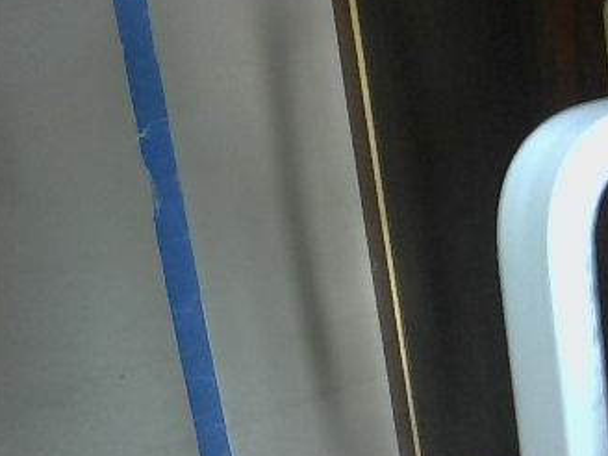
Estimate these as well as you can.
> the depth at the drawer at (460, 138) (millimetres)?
223mm
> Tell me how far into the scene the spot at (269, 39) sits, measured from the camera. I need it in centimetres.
26.6cm
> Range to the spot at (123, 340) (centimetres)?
25.7cm
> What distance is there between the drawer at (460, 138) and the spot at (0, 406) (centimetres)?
14.9cm
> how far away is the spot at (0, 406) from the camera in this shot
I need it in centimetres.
24.4cm
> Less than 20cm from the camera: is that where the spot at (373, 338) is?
No
